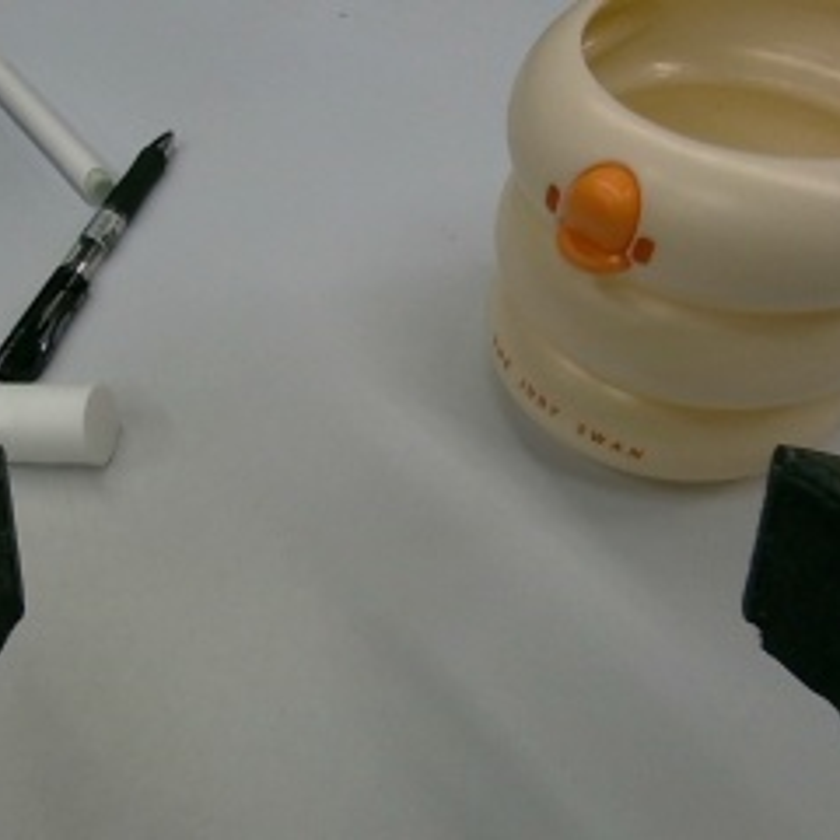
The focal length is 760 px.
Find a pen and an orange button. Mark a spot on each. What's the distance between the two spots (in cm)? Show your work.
Pen: at (19, 358), depth: about 25.3 cm
Orange button: at (603, 201), depth: about 14.6 cm
Offset across the image: about 15.5 cm
Depth offset = 25.3 - 14.6 = 10.7 cm
Distance = sqrt(offset across the image^2 + depth offset^2) = sqrt(15.5^2 + 10.7^2) = 18.8 cm
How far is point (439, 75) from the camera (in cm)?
33.9
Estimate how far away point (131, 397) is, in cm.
24.9
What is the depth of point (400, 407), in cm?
23.5
